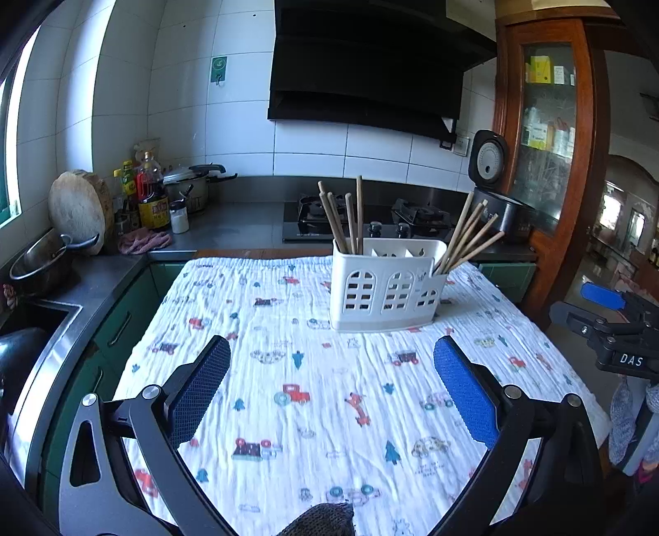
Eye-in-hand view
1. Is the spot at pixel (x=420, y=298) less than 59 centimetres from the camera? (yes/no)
Yes
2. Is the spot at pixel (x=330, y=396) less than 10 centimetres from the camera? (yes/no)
No
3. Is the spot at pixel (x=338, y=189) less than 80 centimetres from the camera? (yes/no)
No
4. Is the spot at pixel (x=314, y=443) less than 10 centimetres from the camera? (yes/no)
No
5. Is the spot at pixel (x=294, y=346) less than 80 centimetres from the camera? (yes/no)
Yes
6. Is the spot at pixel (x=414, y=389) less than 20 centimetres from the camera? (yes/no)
No
